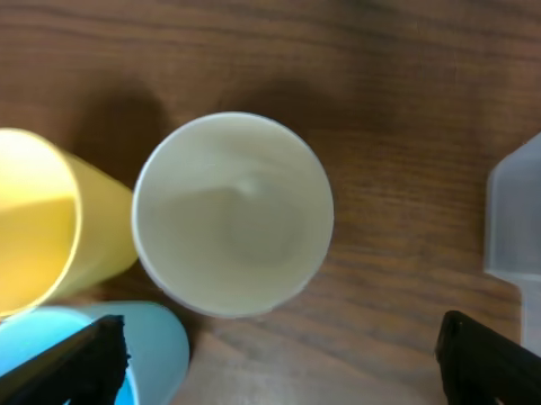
Q: Is the light blue cup located at column 157, row 344 hovering to the left of the claw?
A: Yes
Q: one word, left or right: which side of the light blue cup located at column 157, row 344 is the yellow cup located at column 1, row 219 on in the picture?
A: left
Q: Which direction, right or left, would a robot push the white cup located at column 232, row 214 to get it to the yellow cup located at column 1, row 219?
A: left
